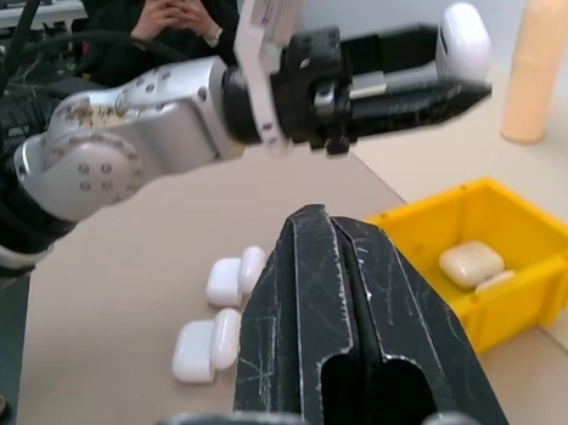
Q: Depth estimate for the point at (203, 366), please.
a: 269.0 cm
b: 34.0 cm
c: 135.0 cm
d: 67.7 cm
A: b
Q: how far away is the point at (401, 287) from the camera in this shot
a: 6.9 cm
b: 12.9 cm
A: a
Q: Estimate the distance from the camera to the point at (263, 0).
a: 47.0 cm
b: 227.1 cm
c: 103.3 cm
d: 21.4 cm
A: d
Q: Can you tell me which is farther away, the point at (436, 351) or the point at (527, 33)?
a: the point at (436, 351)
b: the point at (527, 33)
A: b
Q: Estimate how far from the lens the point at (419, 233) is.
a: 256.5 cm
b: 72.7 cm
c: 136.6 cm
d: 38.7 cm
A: d
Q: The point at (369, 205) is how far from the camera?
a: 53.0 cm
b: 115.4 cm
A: a
